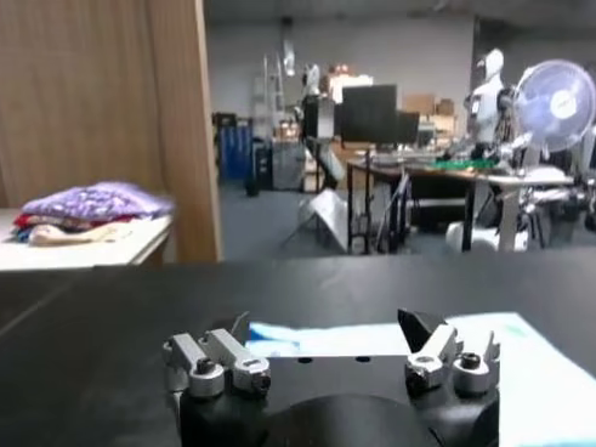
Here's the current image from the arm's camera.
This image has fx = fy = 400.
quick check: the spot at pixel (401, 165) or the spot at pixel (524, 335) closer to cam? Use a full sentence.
When the spot at pixel (401, 165) and the spot at pixel (524, 335) are compared by distance to the camera, the closer is the spot at pixel (524, 335).
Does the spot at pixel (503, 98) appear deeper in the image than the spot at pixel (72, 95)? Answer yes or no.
Yes.
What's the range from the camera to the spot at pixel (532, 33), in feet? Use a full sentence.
Measured from the camera, the spot at pixel (532, 33) is 20.6ft away.
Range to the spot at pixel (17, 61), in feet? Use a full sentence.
The distance from the camera to the spot at pixel (17, 61) is 4.0ft.
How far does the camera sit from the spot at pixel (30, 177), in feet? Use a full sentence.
The range from the camera to the spot at pixel (30, 177) is 4.3ft.
